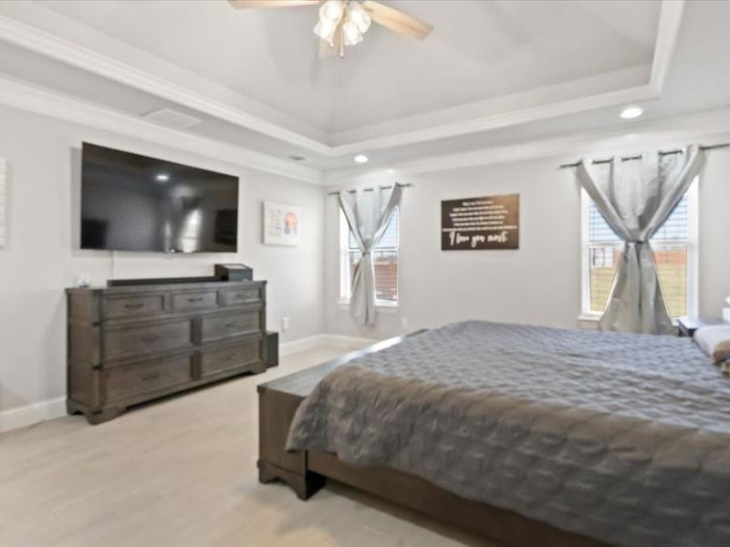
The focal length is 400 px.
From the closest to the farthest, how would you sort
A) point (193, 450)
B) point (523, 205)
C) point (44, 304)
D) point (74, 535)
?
1. point (74, 535)
2. point (193, 450)
3. point (44, 304)
4. point (523, 205)

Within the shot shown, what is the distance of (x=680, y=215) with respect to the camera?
145 inches

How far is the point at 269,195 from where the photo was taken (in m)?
5.04

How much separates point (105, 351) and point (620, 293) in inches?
177

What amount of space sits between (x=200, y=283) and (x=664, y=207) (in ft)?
14.3

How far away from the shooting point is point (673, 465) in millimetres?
1185

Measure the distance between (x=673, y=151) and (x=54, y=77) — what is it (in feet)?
16.7

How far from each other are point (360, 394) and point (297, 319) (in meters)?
3.71

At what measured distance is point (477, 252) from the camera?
4.65 metres

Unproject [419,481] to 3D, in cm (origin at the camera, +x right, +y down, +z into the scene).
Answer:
(23, 89, 171)

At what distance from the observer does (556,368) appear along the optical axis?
2.01 meters

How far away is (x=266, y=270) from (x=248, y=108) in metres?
1.88

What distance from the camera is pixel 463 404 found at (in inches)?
62.9

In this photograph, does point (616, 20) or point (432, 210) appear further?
point (432, 210)

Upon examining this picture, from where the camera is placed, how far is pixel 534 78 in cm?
360

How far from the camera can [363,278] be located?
210 inches

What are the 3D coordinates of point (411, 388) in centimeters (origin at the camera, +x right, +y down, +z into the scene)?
(21, 51, 175)

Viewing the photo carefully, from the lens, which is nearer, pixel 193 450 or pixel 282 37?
pixel 193 450

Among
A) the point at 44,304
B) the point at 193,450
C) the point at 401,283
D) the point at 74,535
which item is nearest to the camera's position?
the point at 74,535

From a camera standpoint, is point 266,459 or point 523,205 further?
point 523,205

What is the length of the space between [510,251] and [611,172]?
1222 millimetres

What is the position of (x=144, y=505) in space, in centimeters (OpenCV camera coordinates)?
(-109, 115, 201)

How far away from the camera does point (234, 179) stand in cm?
447
